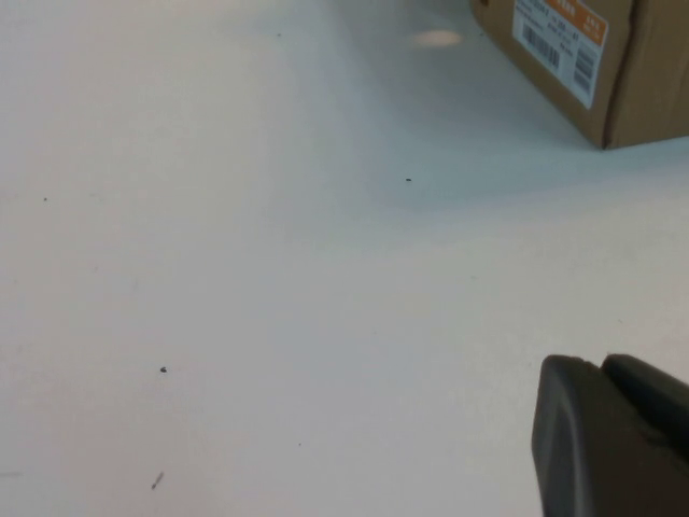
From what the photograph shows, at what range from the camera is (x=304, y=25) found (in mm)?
517

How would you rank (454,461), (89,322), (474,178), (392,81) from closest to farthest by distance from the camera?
(454,461) → (89,322) → (474,178) → (392,81)

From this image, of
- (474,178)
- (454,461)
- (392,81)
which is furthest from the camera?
(392,81)

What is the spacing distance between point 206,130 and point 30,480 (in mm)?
239

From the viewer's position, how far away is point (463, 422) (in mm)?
246

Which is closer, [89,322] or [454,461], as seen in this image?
[454,461]

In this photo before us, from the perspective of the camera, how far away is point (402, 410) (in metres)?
0.25

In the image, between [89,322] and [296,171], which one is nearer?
[89,322]

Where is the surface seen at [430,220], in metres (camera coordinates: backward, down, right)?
(-0.334, -0.027, 0.046)

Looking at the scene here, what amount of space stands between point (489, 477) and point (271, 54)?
0.36 m

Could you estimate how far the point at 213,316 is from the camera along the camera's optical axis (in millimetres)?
294

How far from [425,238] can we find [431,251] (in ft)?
0.03

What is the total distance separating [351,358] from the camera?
0.27 metres

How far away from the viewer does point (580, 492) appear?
0.07 metres

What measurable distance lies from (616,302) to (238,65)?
1.032 feet

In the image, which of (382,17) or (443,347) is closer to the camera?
(443,347)

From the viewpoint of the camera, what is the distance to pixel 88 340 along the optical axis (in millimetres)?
287

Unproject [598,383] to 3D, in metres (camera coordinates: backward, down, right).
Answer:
(-0.099, 0.017, 0.039)

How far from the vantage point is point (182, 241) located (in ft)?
1.09

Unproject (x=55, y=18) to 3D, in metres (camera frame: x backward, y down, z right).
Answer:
(-0.552, -0.213, -0.239)

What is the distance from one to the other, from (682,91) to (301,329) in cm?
23.7

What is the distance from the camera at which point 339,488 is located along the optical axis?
23.0 centimetres

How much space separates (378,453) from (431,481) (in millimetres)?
21
